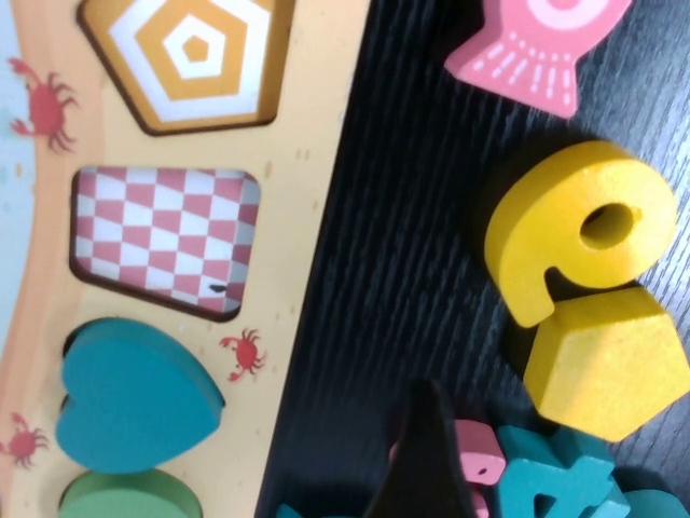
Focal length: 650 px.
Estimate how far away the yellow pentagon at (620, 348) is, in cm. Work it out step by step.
Actual size ≈ 3.3 cm
Edges: (537, 409), (667, 315)
Apparent size = sqrt((667 - 537)^2 + (409 - 315)^2) = 160 px
Depth = focal length * actual size / apparent size = 650 * 3.3 / 160 = 13.4 cm
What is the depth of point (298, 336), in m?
0.146
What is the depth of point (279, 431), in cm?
15.8
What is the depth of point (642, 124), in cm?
12.7
